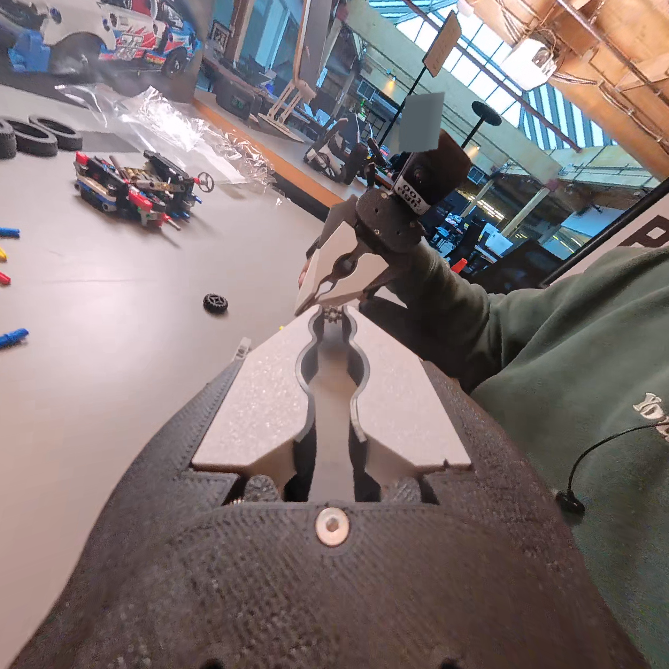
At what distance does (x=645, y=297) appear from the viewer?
0.261 m

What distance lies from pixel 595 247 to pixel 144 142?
0.907 m

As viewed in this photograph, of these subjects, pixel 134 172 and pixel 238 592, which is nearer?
pixel 238 592

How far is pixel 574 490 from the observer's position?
211 mm

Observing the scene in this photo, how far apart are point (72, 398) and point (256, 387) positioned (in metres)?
0.132

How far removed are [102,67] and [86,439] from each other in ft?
1.824

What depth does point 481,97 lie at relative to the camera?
4.853m

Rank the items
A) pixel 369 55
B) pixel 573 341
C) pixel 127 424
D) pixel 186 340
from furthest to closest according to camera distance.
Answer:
pixel 369 55
pixel 573 341
pixel 186 340
pixel 127 424

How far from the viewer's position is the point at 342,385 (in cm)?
27.2

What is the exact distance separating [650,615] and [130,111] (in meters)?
0.677

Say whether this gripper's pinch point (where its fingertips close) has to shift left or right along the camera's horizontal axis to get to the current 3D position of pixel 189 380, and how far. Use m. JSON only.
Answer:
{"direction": "left", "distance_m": 0.099}

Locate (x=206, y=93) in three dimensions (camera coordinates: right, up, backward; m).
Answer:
(-0.321, 0.603, -0.701)

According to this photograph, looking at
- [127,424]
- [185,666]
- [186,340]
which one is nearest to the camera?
[185,666]

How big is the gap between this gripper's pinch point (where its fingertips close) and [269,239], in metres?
0.322

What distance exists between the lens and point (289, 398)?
8.1 cm

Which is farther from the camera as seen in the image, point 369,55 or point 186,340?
point 369,55

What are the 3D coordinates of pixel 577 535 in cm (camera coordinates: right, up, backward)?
(17.0, -14.0, -19.6)

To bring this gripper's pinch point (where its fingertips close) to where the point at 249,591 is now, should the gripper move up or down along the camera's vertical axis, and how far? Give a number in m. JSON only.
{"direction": "down", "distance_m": 0.053}

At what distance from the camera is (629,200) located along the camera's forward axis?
474.6 cm

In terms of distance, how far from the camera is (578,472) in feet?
0.707

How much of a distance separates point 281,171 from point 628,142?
5949 millimetres

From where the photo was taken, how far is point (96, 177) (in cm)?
26.4

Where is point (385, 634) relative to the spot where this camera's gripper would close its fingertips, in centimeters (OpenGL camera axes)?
(0.7, -5.6, 11.4)

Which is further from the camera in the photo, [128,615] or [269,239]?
[269,239]

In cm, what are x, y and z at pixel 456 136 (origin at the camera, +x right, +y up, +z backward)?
(216.5, 352.1, -499.0)

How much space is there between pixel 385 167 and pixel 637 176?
5769 millimetres

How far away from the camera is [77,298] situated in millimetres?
191
